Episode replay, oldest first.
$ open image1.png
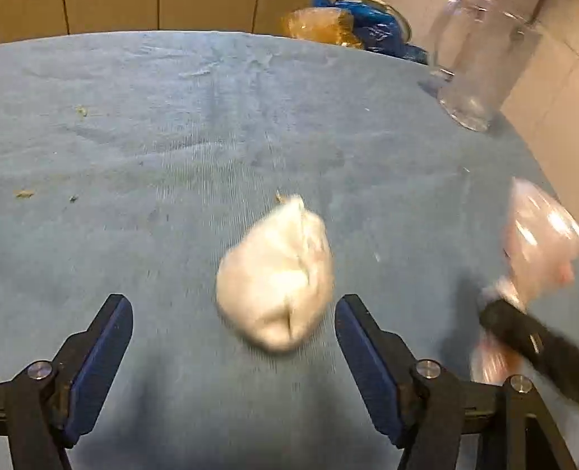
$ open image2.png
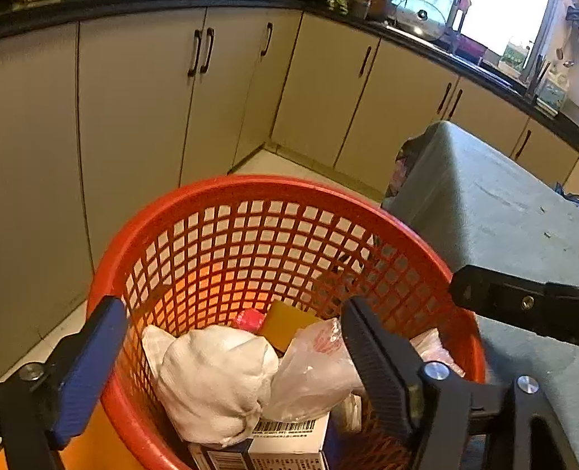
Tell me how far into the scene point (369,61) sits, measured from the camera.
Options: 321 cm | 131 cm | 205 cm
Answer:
131 cm
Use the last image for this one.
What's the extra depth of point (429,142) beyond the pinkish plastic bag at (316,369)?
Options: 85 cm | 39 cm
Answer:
39 cm
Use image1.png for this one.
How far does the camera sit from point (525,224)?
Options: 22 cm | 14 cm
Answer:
14 cm
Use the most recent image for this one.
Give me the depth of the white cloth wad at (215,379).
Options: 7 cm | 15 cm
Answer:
15 cm
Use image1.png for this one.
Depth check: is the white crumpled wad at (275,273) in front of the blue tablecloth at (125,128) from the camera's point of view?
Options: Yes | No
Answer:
Yes
